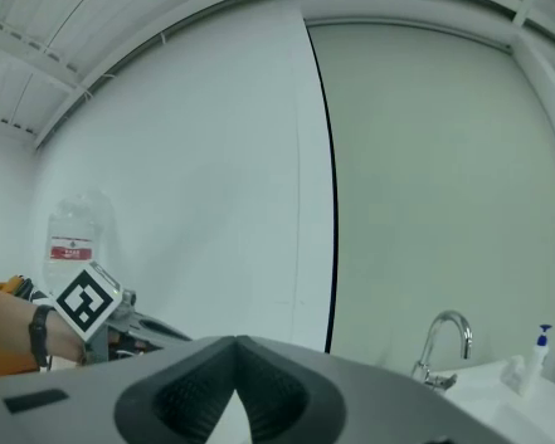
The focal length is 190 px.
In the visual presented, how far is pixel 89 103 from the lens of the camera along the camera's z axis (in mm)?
1182

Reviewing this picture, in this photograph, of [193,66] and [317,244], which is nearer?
[317,244]

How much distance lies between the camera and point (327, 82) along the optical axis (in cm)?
82.9

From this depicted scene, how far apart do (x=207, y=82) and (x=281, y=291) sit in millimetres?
960

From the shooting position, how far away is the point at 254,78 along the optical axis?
70.9 cm

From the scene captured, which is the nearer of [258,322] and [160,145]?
[258,322]

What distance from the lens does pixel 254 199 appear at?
1.934 ft

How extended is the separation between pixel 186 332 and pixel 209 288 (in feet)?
0.624

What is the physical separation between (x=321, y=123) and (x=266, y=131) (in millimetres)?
184

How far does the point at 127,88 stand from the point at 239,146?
4.079ft

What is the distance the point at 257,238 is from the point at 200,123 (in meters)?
0.545

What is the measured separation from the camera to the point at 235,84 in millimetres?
720

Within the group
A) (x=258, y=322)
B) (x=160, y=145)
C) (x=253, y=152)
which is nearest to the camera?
(x=258, y=322)

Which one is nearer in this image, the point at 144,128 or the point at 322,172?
the point at 322,172

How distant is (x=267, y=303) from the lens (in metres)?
0.518

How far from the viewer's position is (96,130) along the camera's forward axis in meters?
0.979

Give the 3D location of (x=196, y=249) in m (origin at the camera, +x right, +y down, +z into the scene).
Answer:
(-0.267, 0.092, 0.592)

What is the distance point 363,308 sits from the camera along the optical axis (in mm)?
603

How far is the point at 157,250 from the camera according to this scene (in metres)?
0.623

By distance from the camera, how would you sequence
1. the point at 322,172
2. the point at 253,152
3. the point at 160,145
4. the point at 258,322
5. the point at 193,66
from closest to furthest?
the point at 258,322
the point at 322,172
the point at 253,152
the point at 160,145
the point at 193,66

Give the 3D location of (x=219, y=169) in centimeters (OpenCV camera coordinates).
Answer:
(-19.7, -19.0, 63.9)

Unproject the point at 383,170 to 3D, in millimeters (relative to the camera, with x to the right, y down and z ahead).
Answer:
(399, -194, 697)

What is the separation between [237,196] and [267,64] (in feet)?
2.034
